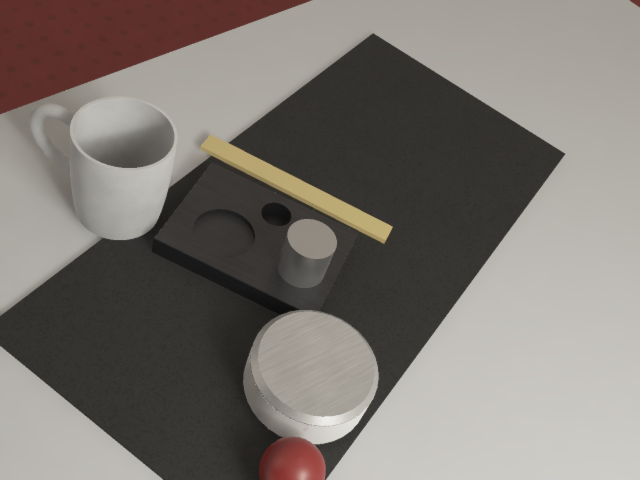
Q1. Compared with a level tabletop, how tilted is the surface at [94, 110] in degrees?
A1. 90

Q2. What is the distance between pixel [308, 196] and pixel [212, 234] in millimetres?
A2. 96

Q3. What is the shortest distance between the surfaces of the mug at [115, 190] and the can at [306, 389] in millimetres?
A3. 118

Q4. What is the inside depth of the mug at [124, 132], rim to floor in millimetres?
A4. 74

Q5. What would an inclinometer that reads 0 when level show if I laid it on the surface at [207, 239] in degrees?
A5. 0

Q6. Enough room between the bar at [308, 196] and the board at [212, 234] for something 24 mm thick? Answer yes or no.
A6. no

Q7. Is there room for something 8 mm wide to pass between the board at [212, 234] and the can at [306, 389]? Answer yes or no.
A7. no

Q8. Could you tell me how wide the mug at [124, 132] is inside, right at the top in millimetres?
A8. 66

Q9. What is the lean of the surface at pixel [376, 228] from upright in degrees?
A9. 89

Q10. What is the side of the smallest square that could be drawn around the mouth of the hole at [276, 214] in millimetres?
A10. 23

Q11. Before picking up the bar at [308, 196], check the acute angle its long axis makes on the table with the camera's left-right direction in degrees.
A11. 24

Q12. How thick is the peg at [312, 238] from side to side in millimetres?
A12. 36

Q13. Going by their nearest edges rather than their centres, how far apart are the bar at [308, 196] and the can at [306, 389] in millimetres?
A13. 110

